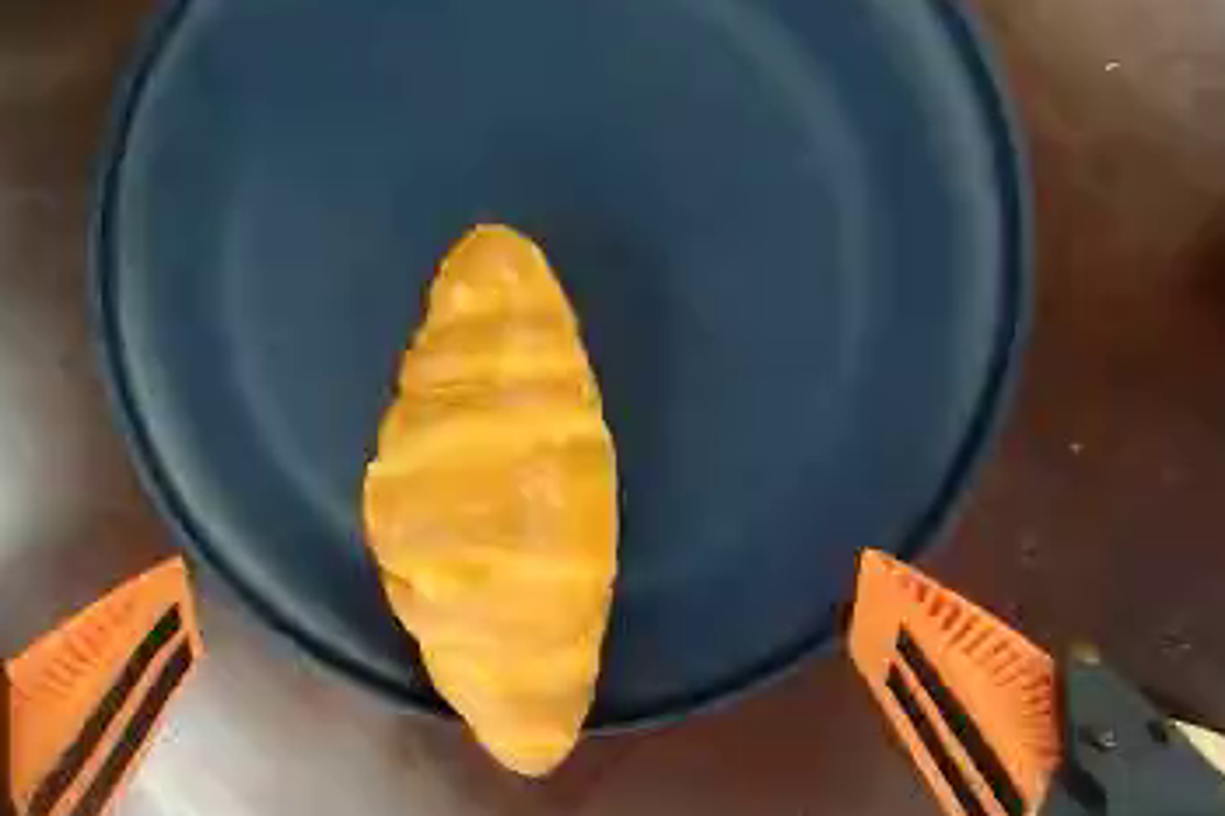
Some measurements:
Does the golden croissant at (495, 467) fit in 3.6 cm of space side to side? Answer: No.
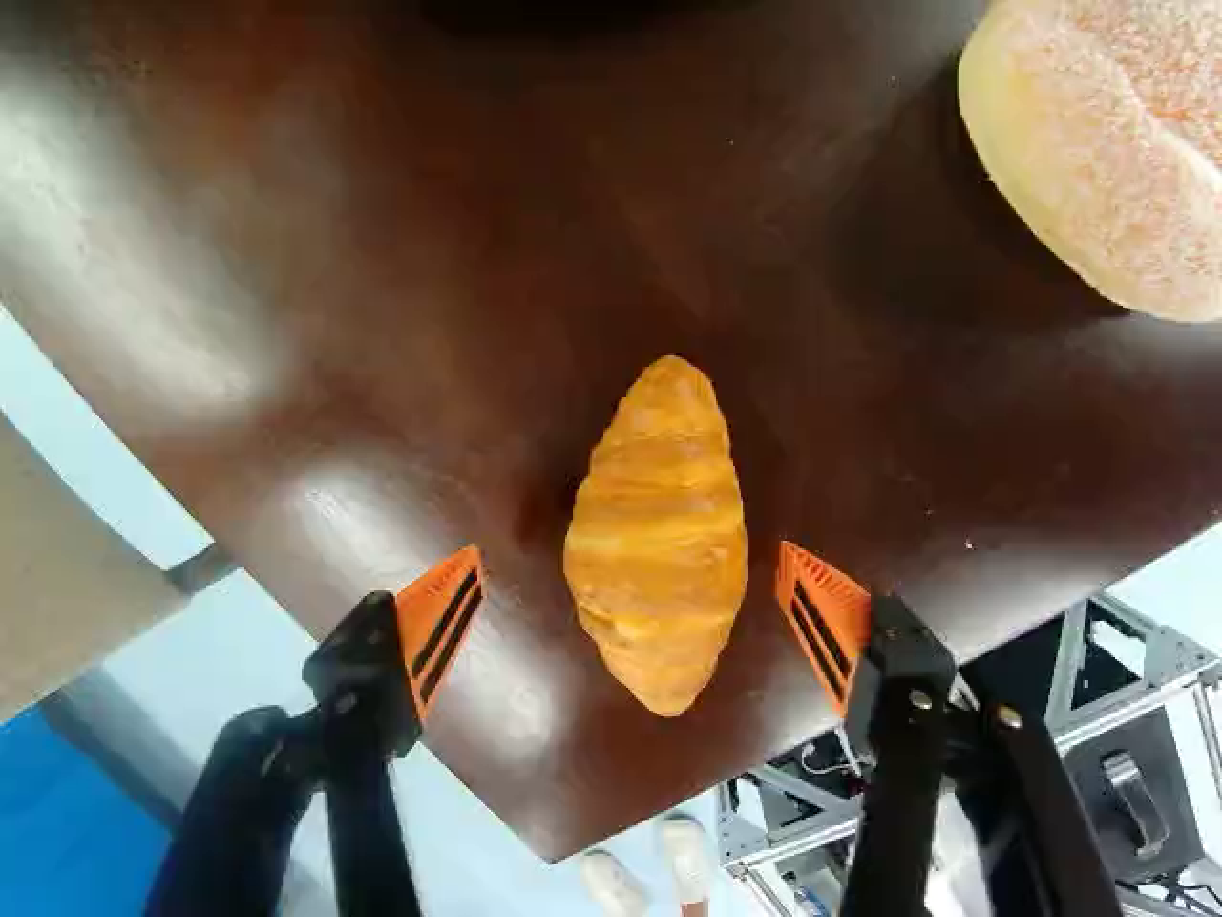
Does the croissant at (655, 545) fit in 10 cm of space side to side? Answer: Yes.
